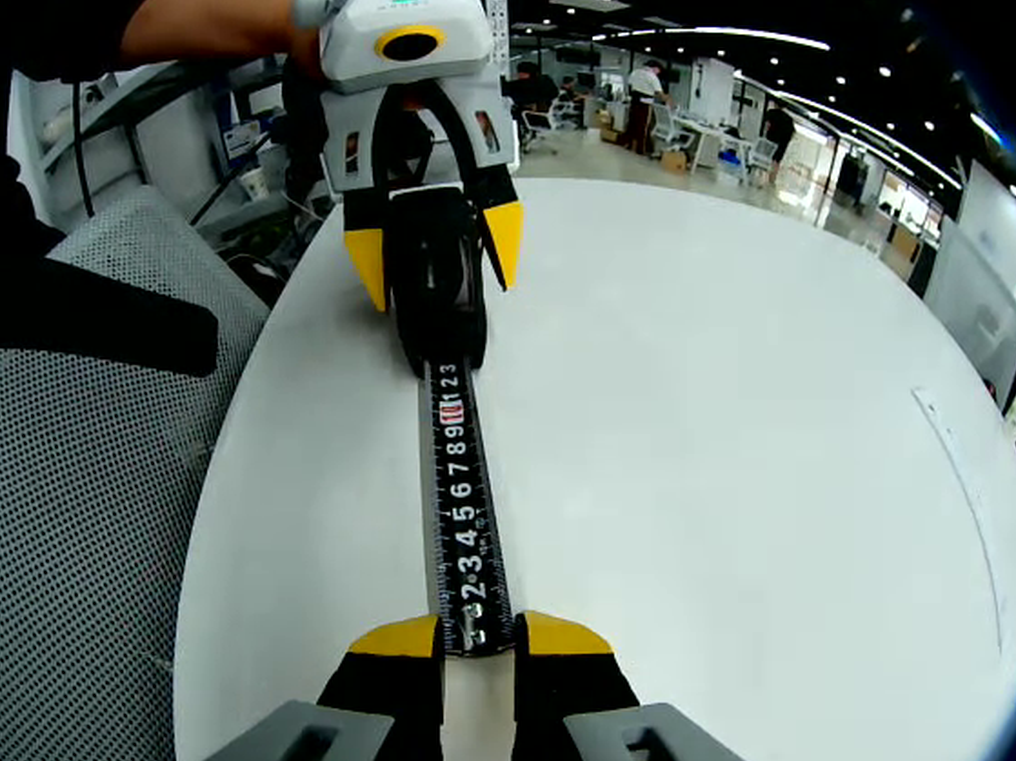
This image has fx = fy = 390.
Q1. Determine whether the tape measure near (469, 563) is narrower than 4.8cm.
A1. Yep

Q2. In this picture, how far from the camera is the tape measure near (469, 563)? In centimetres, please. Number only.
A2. 12.9

